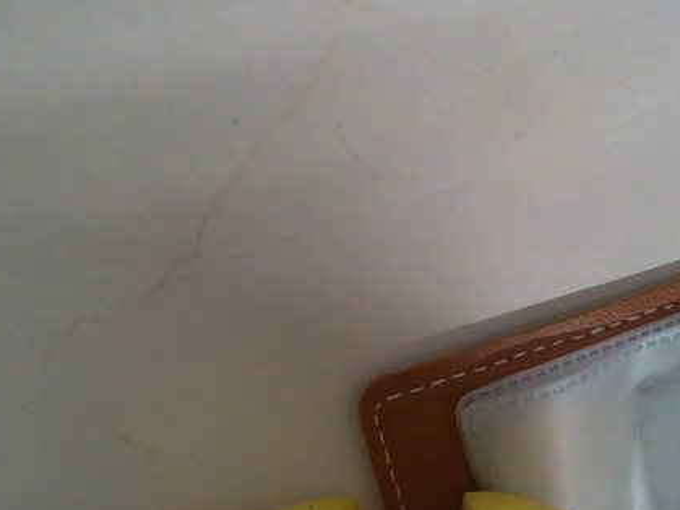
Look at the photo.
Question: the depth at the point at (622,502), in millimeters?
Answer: 90 mm

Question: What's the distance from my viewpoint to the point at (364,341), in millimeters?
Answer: 86 mm

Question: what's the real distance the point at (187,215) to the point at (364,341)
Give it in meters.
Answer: 0.028 m

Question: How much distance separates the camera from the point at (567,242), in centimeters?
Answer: 8.8 cm

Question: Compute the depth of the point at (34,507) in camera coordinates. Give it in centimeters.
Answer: 8.3 cm

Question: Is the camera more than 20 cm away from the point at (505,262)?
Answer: no

